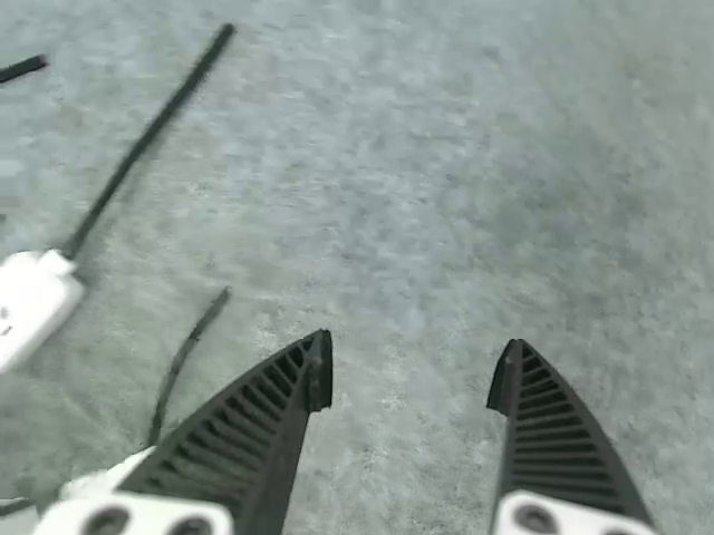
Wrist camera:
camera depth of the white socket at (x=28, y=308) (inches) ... 8.6
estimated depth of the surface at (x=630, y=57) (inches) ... 9.6
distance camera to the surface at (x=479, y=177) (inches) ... 9.6
